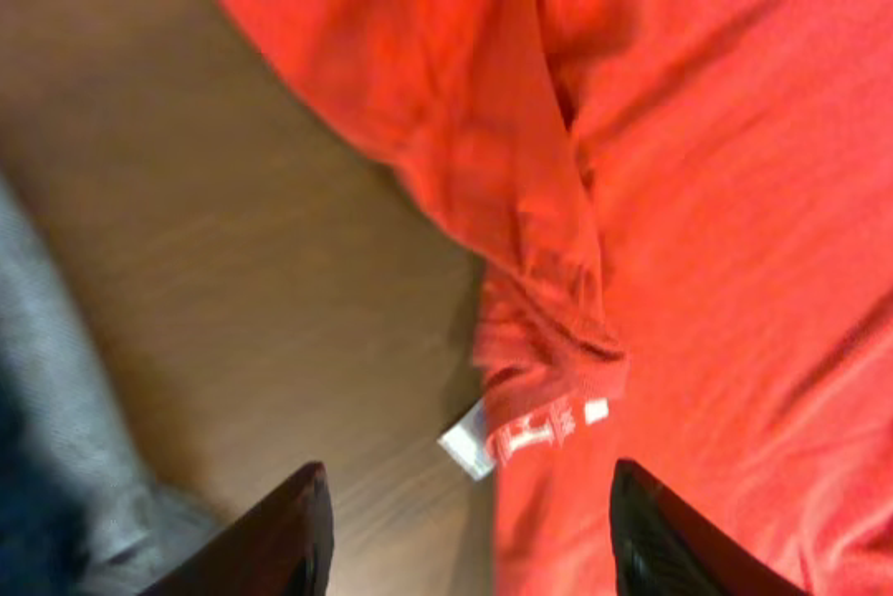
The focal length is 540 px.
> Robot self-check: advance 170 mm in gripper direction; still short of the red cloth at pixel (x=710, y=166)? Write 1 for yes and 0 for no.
1
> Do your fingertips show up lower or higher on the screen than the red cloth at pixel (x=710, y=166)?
lower
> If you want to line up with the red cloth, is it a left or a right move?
right
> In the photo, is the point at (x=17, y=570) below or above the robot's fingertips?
below
